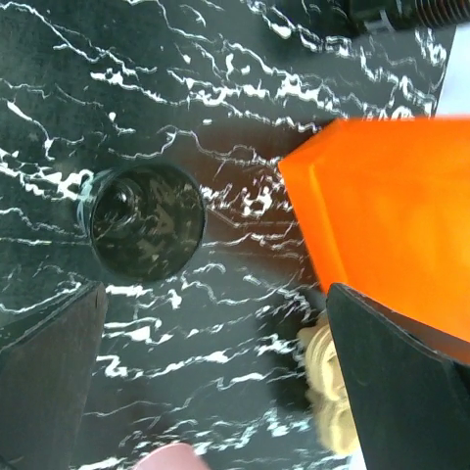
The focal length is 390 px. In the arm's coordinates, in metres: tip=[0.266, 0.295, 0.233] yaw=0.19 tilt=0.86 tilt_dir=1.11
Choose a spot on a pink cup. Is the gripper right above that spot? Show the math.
Pink cup: at (177, 455)
Where the gripper would land: (68, 215)
Error right in the image ≈ 0.089 m
Error up in the image ≈ -0.282 m
Image right, in the arm's axes = (cos(yaw), sin(yaw)) = (cos(0.19), sin(0.19)) = (0.982, 0.189)
Image up, in the arm's axes = (-sin(yaw), cos(yaw)) = (-0.189, 0.982)
Move = error right × image right + error up × image up = 0.089 × (0.982, 0.189) + (-0.282) × (-0.189, 0.982) = (0.141, -0.260) m
Goal = tip + move = (0.266, 0.295) + (0.141, -0.260) = (0.407, 0.035) m
Distance to move = √(0.141² + (-0.260)²) = 0.296 m
Lined up (within 0.02 m)? 0.296 ≥ 0.02, so no
